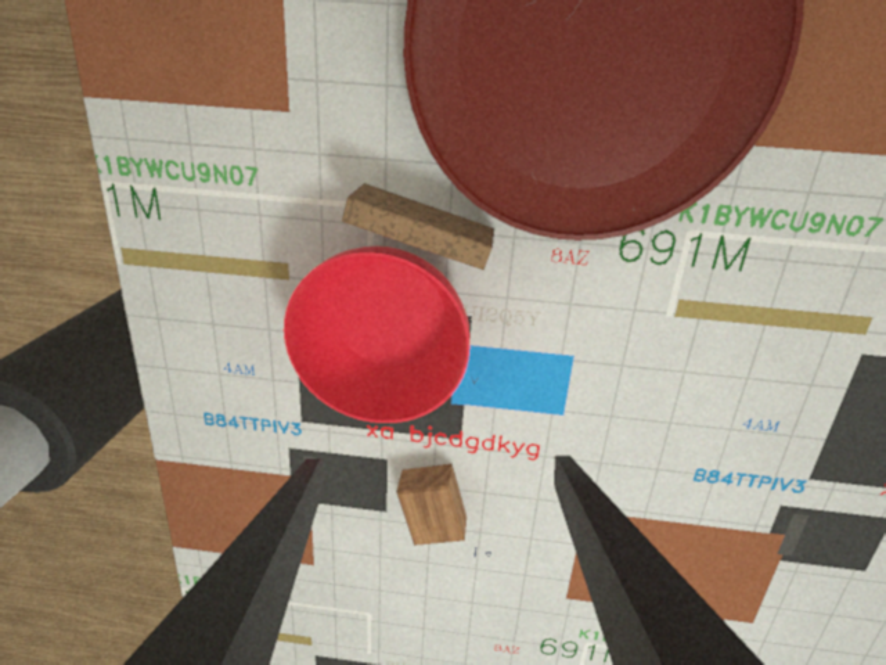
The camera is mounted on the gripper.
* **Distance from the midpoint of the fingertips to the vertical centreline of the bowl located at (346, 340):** 5.3 centimeters
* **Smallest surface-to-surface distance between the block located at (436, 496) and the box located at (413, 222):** 14.1 centimeters
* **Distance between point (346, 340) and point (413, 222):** 9.2 centimeters
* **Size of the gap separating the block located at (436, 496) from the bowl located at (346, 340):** 6.2 centimeters
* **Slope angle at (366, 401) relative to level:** 77°
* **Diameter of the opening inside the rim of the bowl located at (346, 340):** 9.1 centimeters
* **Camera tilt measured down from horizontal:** 64°
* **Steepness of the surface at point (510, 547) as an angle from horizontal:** 0°
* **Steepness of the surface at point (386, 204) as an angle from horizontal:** 89°
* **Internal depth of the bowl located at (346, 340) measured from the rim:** 3.5 centimeters
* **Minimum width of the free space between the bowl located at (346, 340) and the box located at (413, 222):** 0.5 centimeters
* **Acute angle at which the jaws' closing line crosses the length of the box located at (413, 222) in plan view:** 18°
